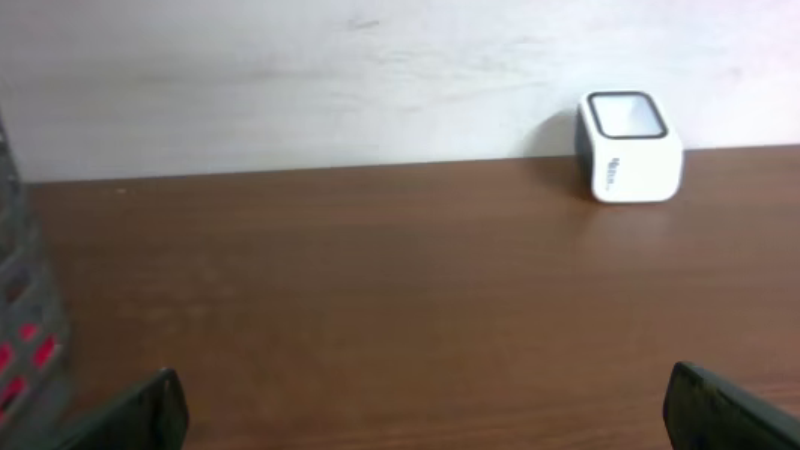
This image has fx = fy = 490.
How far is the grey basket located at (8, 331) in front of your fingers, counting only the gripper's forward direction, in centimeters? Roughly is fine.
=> ~13 cm.
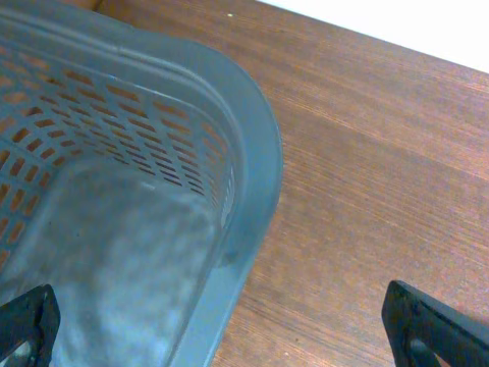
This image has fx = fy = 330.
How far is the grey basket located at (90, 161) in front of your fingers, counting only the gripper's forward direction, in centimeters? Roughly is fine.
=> ~33 cm.
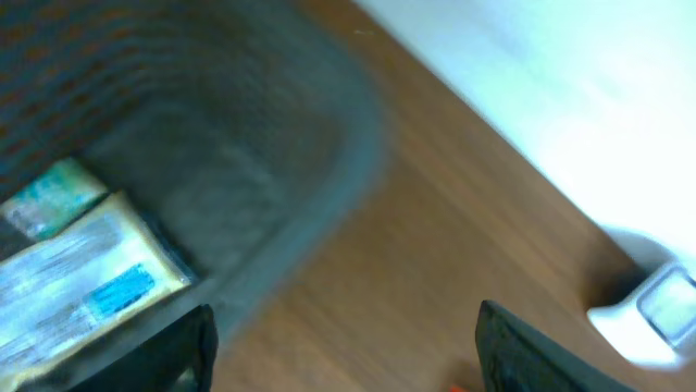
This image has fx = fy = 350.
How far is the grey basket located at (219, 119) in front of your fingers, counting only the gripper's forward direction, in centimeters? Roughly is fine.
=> ~35 cm.
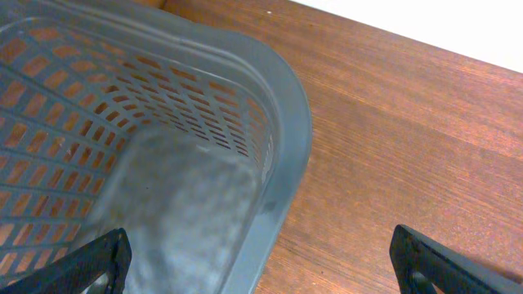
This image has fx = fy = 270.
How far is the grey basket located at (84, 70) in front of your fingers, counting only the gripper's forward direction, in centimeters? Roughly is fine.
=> ~23 cm.
